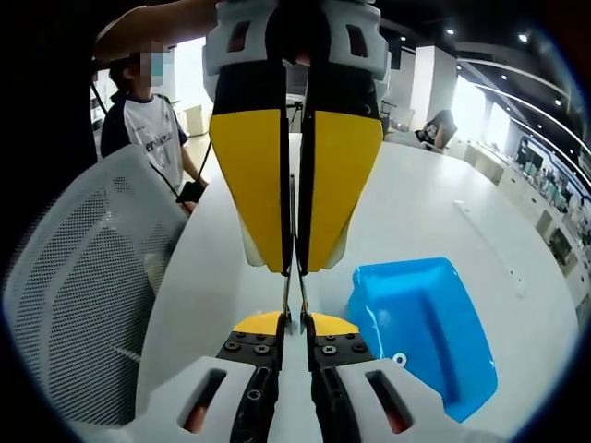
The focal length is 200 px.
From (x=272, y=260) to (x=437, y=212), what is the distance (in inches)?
15.91

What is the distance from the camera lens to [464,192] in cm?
42.6

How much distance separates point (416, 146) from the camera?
1.644 m

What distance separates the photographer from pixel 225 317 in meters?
0.169

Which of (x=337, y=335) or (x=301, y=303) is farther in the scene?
(x=301, y=303)

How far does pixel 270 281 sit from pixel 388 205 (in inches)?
10.10

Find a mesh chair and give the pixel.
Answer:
(83, 276)

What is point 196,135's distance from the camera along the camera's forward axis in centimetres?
313.3

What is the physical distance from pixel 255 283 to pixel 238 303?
3.0 cm

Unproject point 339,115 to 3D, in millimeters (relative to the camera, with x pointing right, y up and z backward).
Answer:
(11, 30, -47)

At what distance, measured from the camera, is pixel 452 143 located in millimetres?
2085

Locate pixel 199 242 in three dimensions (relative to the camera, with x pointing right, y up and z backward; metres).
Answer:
(-0.136, -0.023, -0.244)

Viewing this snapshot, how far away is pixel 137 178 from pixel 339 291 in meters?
0.304

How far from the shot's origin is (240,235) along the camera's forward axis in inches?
10.23

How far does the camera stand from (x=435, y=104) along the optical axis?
2.400 metres

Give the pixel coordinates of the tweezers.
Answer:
(293, 291)

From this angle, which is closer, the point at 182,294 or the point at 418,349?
the point at 418,349

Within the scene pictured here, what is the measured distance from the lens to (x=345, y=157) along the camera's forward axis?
0.162 feet
